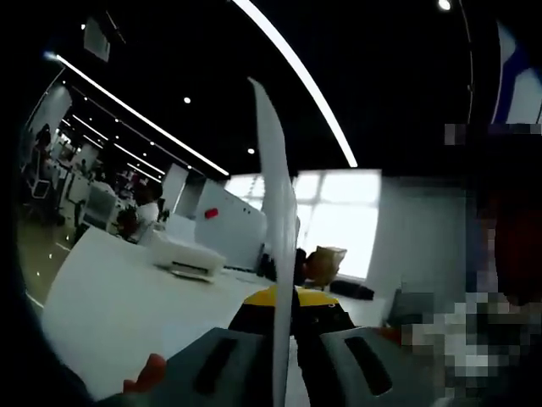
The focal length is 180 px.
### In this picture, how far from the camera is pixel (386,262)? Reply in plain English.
It's 220cm away.

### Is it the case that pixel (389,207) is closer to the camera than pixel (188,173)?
yep

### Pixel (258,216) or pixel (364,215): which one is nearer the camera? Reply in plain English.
Pixel (258,216) is nearer.

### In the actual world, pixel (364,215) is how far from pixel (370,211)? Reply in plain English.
roughly 12cm

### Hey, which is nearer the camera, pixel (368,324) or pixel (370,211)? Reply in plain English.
Pixel (368,324), by the look of it.

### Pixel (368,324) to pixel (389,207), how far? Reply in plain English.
The distance is about 223cm.

